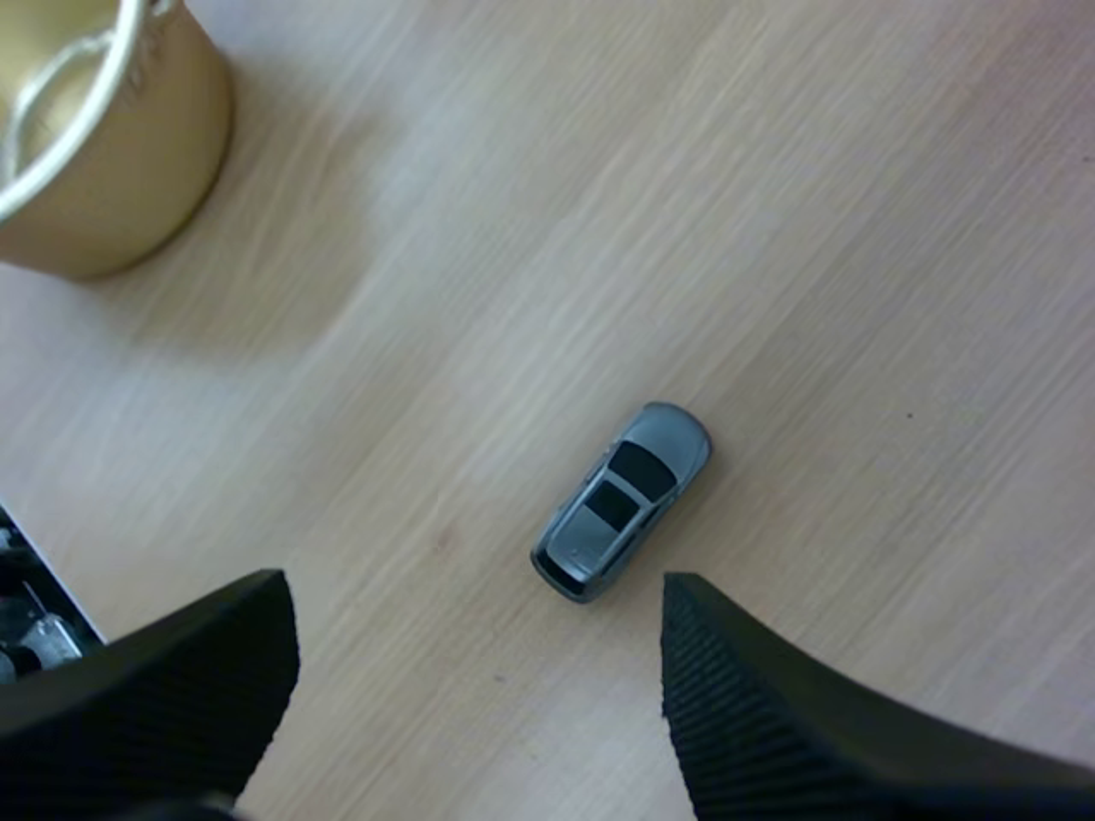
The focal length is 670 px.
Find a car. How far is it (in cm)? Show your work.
Pixel: (621, 498)
Opposite edges: (553, 587), (689, 414)
Apparent size = √((689 - 553)² + (587 - 414)²) = 220 px
True size ≈ 6.7 cm
Depth = focal length × true size / apparent size = 670 × 6.7 / 220 = 20.4 cm
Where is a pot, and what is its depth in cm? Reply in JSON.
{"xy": [106, 139], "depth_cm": 22.5}
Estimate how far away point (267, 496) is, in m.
0.25
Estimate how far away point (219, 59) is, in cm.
28.4
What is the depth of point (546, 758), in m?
0.21
